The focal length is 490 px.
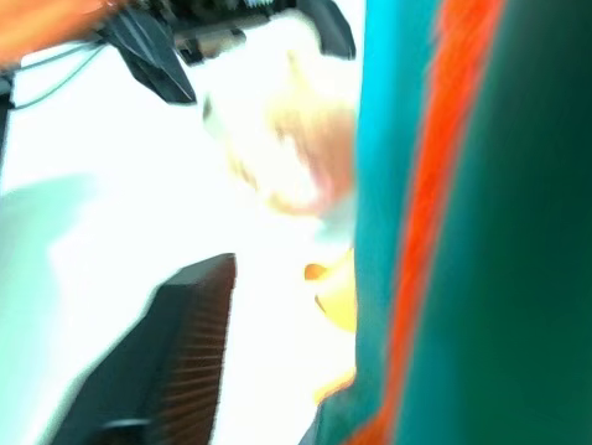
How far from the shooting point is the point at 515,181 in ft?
0.189

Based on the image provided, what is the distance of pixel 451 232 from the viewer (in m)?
0.066

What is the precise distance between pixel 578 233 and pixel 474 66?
0.082ft

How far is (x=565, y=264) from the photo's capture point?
0.057 metres

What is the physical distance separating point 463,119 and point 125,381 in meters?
0.058

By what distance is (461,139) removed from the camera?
0.211ft

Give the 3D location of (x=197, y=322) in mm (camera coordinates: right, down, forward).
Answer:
(-15, 15, 74)

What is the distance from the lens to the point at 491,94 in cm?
6.0

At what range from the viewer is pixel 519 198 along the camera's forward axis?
5.8 centimetres

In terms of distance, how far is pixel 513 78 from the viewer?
5.7cm

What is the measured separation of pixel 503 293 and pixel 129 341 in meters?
0.054

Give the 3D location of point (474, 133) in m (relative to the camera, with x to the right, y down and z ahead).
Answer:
(0.023, -0.012, 0.062)

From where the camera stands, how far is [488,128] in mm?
60

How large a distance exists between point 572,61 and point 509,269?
1.00 inches

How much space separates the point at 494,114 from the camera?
59 millimetres

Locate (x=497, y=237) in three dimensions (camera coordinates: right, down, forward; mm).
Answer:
(25, 2, 60)
